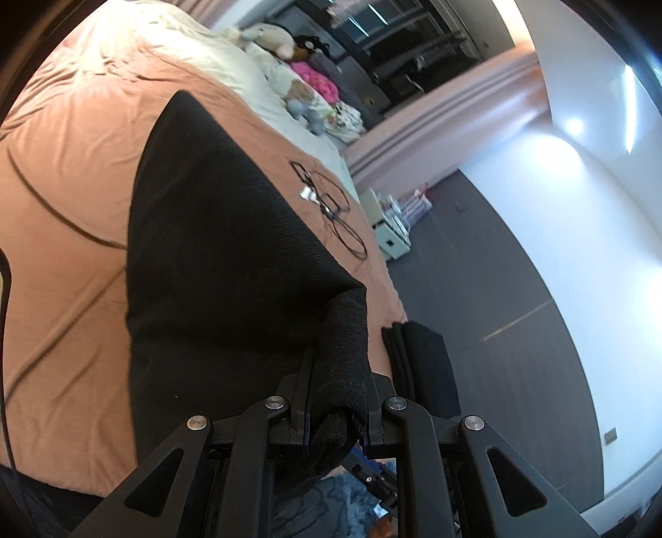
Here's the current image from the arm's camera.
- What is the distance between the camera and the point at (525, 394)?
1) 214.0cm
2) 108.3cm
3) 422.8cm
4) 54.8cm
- 2
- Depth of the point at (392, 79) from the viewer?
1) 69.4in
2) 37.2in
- 1
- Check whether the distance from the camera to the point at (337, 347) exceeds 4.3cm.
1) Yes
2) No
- 1
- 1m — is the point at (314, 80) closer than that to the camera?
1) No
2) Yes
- 1
